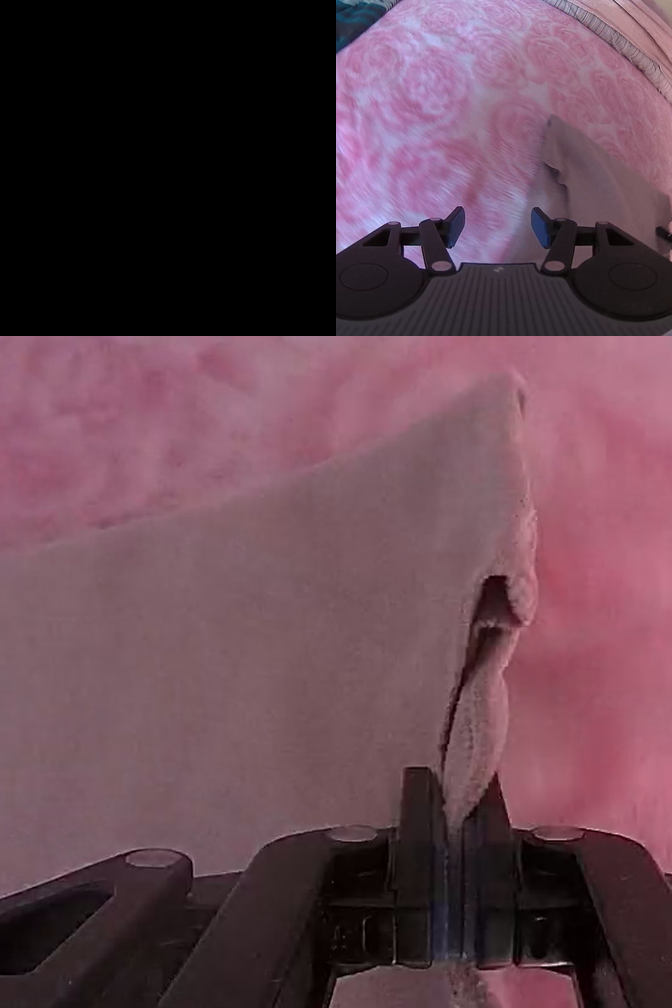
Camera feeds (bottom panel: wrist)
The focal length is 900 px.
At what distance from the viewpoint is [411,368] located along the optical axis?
0.24 m

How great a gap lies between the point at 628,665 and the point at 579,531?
0.04 m

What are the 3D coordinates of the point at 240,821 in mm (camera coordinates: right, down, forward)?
(-18, 29, 171)

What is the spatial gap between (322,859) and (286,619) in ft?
0.31

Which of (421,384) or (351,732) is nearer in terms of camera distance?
(351,732)

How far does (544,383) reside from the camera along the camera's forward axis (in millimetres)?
223

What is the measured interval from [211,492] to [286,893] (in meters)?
0.17

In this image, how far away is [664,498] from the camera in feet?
0.66

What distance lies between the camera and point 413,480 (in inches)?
7.34

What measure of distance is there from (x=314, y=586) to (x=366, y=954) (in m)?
0.10

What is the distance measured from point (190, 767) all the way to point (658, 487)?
126 millimetres

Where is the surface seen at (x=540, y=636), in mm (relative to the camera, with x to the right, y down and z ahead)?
(45, -8, 196)

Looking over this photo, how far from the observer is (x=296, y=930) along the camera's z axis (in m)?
0.08

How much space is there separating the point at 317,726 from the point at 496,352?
0.404 ft

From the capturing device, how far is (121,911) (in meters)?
0.08

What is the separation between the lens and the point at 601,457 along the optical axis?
211mm

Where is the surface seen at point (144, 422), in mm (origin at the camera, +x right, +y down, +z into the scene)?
(-56, -71, 250)

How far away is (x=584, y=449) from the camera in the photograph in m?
0.21

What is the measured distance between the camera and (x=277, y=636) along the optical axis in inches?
7.17
